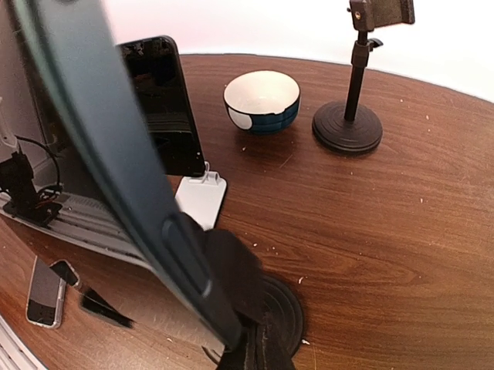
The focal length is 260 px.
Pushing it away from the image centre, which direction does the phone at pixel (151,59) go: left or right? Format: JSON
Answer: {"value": "left"}
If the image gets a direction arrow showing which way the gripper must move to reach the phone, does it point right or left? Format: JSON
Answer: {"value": "left"}
